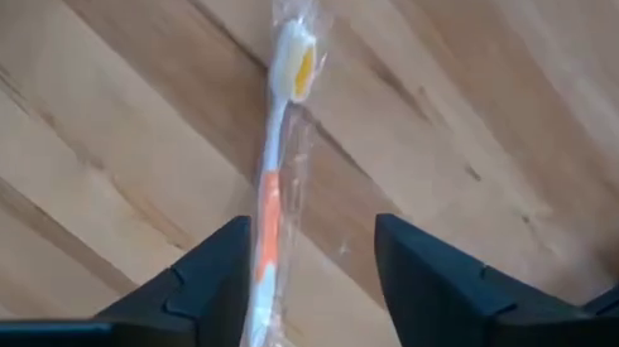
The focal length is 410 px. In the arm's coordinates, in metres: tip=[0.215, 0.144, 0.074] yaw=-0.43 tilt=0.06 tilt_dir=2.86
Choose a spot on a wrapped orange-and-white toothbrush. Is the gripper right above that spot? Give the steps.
Wrapped orange-and-white toothbrush: at (273, 165)
Going straight down, the gripper lands at: (316, 136)
Gap right in the picture ≈ -0.018 m
Gap up in the picture ≈ -0.013 m
Picture right, in the arm's axes = (cos(yaw), sin(yaw)) = (cos(-0.43), sin(-0.43)) = (0.909, -0.417)
Picture up, in the arm's axes = (-sin(yaw), cos(yaw)) = (0.417, 0.909)
Move = gap right × picture right + gap up × picture up = -0.018 × (0.909, -0.417) + (-0.013) × (0.417, 0.909) = (-0.022, -0.004) m
Goal = tip + move = (0.215, 0.144) + (-0.022, -0.004) = (0.193, 0.140) m
Length of the move = √((-0.022)² + (-0.004)²) = 0.022 m
Lined up (within 0.02 m)? 0.022 ≥ 0.02, so no
